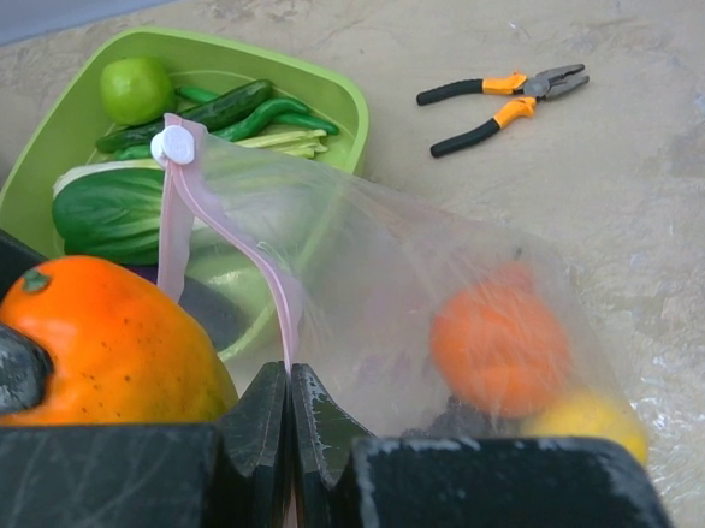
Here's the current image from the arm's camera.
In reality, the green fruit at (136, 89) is 0.075 m wide.
